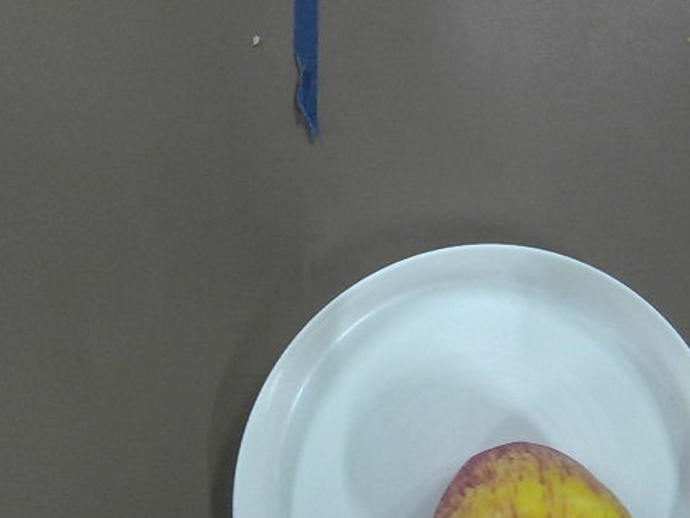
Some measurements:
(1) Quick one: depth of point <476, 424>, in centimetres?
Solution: 24.7 centimetres
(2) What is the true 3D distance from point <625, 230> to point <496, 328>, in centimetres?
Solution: 6.9 centimetres
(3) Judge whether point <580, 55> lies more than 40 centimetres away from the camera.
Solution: No
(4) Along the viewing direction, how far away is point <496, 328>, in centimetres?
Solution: 24.9 centimetres
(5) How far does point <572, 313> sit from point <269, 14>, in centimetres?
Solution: 16.8 centimetres
